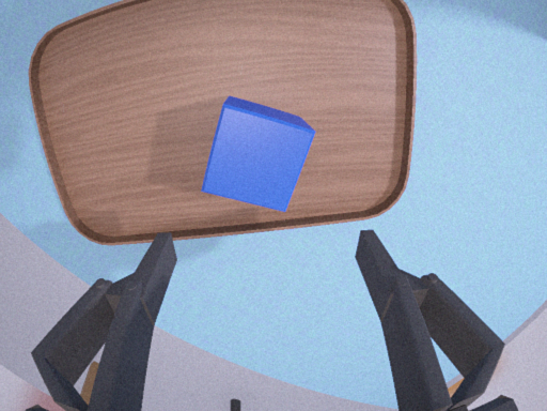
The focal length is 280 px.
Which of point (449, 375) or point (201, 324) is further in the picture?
point (449, 375)

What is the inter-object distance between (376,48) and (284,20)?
58 mm

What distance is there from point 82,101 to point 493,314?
542mm

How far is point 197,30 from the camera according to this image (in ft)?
0.433

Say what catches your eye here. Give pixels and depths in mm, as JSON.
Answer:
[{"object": "tray", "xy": [170, 89], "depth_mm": 146}, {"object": "block", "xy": [256, 154], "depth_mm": 126}]

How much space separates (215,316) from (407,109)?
23.0cm

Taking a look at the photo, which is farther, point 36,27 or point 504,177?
point 504,177

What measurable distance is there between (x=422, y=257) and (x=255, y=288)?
15.4 cm

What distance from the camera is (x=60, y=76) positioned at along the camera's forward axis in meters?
0.130

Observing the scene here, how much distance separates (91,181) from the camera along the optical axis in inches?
6.55

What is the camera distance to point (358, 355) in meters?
0.299

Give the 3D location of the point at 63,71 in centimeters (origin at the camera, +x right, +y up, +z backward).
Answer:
(-13.5, 8.6, -12.9)

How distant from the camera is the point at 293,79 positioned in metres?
0.151

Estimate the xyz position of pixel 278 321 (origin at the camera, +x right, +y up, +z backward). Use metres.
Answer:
(0.005, -0.110, -0.249)

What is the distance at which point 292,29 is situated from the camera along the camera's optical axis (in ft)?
0.448

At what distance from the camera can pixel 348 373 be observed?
0.319m

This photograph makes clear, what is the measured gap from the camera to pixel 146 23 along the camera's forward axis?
0.126 m

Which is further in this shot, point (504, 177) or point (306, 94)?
point (504, 177)
